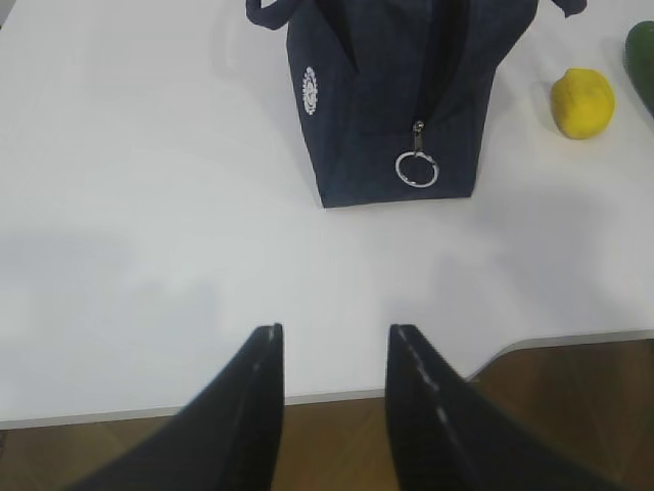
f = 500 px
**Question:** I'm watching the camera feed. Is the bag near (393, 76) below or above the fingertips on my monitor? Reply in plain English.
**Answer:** The bag near (393, 76) appears above the fingertips in the photo.

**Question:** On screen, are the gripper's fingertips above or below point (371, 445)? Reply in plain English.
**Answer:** The gripper's fingertips appear above point (371, 445) in the image.

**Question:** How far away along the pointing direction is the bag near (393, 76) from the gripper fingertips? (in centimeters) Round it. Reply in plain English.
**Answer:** For the fingertips to be even with the bag near (393, 76), the arm must advance 22 centimeters.

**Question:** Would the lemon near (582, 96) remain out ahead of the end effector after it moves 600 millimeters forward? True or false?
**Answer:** False

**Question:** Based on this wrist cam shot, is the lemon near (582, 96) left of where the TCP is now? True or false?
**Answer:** False

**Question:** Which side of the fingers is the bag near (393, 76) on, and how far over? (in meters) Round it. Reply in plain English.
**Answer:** To line the gripper up with the bag near (393, 76), it needs to move 0.04 meters right.

